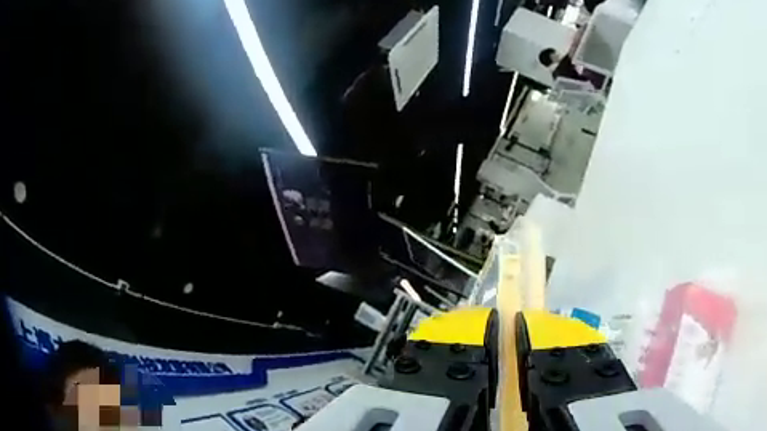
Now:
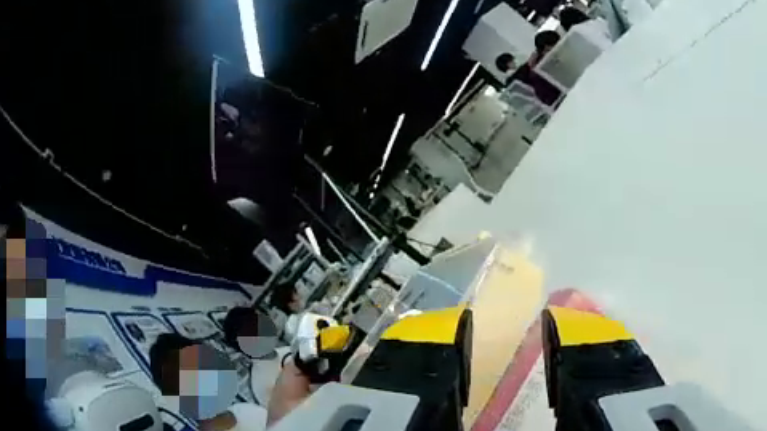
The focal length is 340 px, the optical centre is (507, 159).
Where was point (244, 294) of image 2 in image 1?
[356, 359]
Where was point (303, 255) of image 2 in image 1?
[404, 307]
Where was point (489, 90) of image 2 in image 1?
[535, 95]
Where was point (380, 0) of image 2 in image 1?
[401, 44]
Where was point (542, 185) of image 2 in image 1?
[618, 178]
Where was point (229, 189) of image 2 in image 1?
[315, 268]
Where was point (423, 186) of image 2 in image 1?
[502, 206]
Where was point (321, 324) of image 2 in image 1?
hidden
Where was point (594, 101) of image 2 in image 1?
[640, 76]
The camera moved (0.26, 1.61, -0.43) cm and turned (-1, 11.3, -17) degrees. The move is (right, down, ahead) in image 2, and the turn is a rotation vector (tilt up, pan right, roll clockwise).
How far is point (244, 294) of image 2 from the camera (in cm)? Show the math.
In image 1: (356, 359)
Lens distortion: too large to triangulate
Depth by eye ≈ 354.7 cm
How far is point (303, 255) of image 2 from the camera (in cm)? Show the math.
In image 1: (404, 307)
Lens distortion: too large to triangulate
Depth by eye ≈ 396.8 cm
